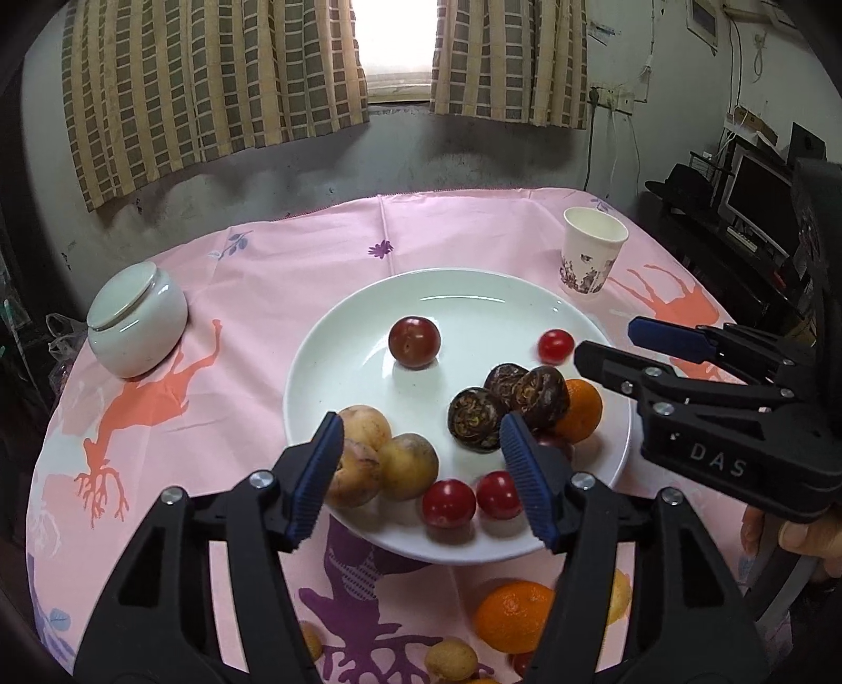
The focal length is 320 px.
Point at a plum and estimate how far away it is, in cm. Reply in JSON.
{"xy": [414, 341], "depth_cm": 24.2}
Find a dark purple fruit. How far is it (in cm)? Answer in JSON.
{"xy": [477, 426], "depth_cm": 19.5}
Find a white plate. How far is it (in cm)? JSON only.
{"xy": [474, 311], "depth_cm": 29.9}
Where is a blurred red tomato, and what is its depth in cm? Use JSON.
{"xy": [555, 346], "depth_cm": 24.8}
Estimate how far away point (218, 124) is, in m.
0.530
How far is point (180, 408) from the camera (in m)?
0.229
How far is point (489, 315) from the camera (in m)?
0.297
